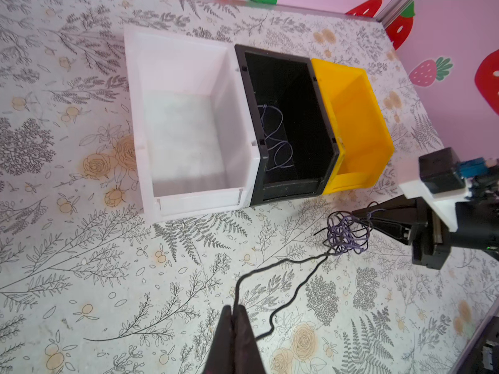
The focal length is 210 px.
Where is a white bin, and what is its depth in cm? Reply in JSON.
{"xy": [194, 138], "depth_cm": 28.5}
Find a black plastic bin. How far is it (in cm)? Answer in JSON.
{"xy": [278, 75], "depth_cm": 30.6}
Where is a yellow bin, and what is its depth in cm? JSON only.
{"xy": [360, 131], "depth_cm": 35.1}
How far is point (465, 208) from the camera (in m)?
0.235
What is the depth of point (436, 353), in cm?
34.1
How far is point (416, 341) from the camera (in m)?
0.333
